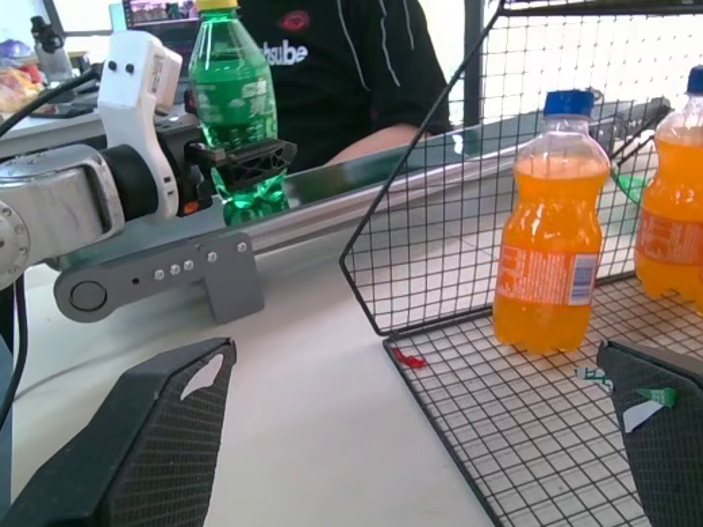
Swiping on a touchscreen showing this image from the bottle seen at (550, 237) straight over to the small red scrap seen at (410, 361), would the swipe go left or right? left
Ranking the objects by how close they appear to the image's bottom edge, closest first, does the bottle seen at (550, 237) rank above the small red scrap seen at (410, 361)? no
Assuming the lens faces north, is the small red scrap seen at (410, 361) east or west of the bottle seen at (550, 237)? west
